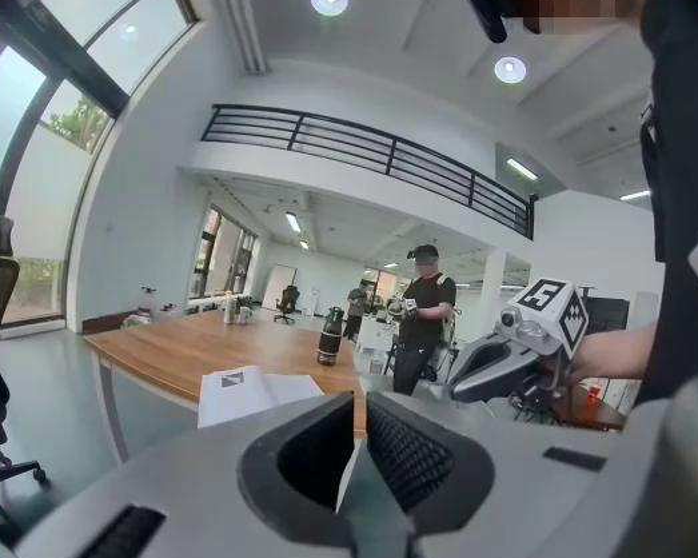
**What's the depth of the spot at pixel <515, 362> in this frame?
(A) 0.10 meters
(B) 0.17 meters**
B

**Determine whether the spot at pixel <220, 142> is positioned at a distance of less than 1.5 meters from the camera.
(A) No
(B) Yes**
A

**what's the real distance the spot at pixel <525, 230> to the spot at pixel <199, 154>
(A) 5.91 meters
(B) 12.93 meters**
A

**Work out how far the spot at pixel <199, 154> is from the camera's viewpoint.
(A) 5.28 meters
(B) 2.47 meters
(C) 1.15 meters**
B

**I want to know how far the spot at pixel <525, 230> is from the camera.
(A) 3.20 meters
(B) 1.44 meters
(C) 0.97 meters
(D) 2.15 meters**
A

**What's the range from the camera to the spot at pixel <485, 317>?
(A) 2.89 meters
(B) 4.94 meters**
A

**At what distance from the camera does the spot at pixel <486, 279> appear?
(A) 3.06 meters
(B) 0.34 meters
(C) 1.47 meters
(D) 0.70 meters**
A

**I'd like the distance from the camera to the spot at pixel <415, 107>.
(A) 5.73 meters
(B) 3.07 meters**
B

